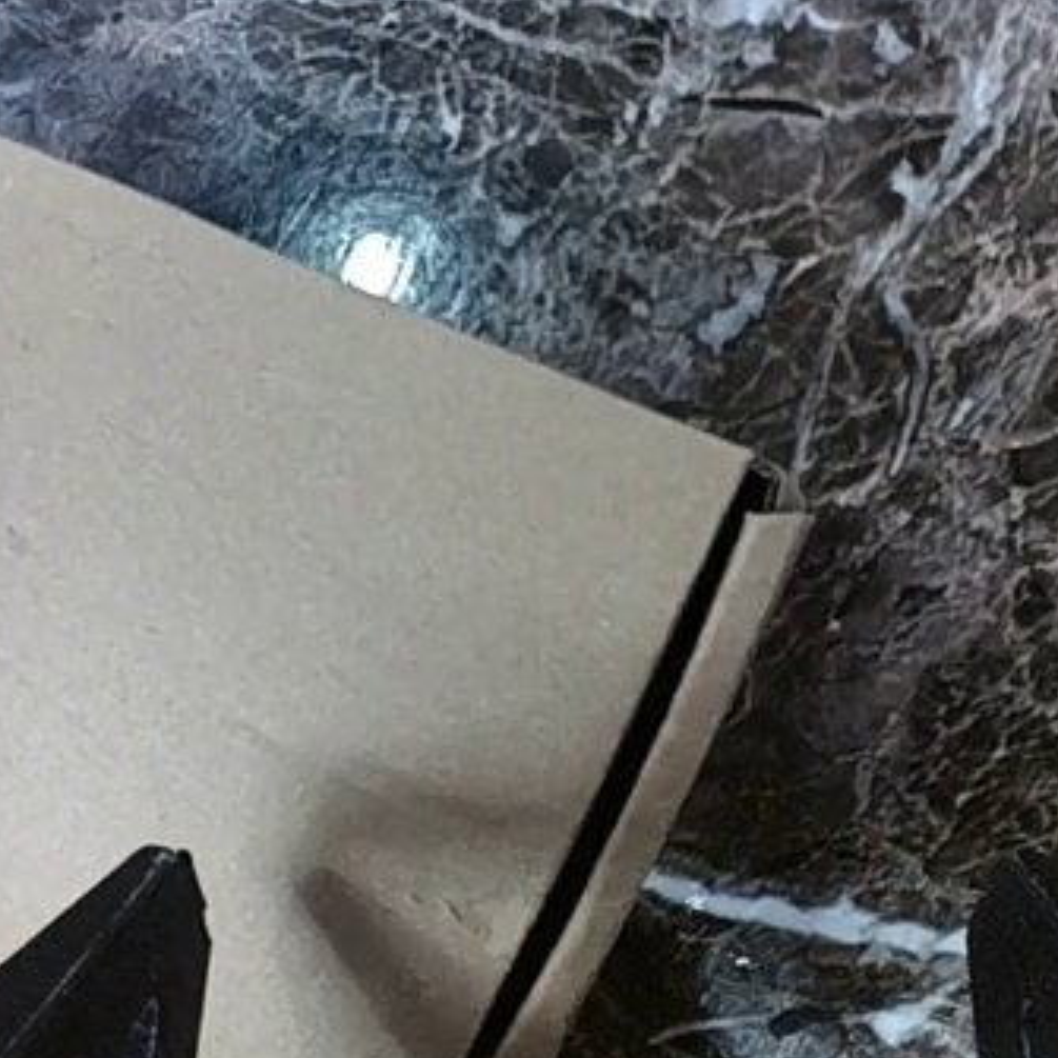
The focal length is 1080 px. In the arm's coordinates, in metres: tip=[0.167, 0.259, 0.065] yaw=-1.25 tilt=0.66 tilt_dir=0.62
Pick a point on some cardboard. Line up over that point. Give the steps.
Cardboard: at (83, 535)
Spot straight below the gripper: (603, 907)
Error right in the picture ≈ -0.063 m
Error up in the picture ≈ 0.037 m
Picture right, in the arm's axes = (cos(yaw), sin(yaw)) = (cos(-1.25), sin(-1.25)) = (0.315, -0.949)
Picture up, in the arm's axes = (-sin(yaw), cos(yaw)) = (0.949, 0.315)
Move = error right × picture right + error up × picture up = -0.063 × (0.315, -0.949) + 0.037 × (0.949, 0.315) = (0.015, 0.071) m
Target = tip + move = (0.167, 0.259) + (0.015, 0.071) = (0.182, 0.330) m
Distance to move = √(0.015² + 0.071²) = 0.073 m
Lined up before the move (within 0.02 m)? 0.073 ≥ 0.02, so no
